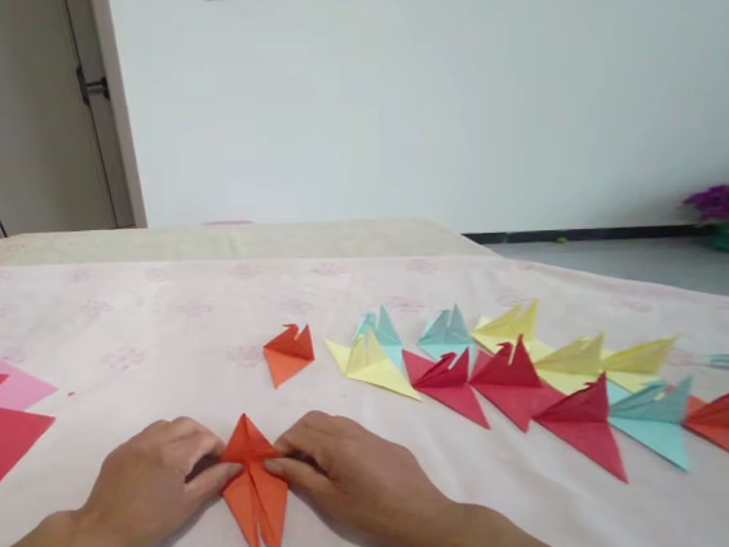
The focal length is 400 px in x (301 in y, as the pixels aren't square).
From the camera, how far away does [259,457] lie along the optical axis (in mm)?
293

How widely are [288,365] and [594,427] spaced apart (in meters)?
0.27

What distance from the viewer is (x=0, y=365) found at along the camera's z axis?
1.135 ft

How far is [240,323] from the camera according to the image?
515mm

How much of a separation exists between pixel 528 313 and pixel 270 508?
39.6 cm

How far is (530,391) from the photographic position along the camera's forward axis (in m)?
0.48

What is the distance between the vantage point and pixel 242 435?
0.28 meters

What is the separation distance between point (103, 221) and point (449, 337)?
2.15 metres

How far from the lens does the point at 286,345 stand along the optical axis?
17.64 inches

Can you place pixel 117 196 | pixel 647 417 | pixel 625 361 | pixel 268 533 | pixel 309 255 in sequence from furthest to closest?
pixel 117 196, pixel 309 255, pixel 625 361, pixel 647 417, pixel 268 533

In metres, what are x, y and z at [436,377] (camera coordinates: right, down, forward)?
(0.066, 0.138, 0.448)

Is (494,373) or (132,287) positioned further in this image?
(132,287)

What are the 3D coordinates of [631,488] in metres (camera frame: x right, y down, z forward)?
(0.185, 0.215, 0.380)

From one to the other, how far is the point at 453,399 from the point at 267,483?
0.724ft

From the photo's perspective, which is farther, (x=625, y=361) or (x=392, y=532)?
(x=625, y=361)

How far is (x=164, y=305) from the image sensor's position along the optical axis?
0.53 m

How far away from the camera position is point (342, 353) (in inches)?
19.15

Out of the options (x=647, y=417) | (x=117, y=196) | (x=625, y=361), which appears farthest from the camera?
(x=117, y=196)

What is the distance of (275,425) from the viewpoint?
35.1 cm

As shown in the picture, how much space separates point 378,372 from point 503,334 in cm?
17.2

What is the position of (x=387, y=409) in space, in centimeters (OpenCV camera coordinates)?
(2.2, 16.9, 40.6)

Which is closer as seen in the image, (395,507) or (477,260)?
(395,507)

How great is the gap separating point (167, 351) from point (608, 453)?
0.41m
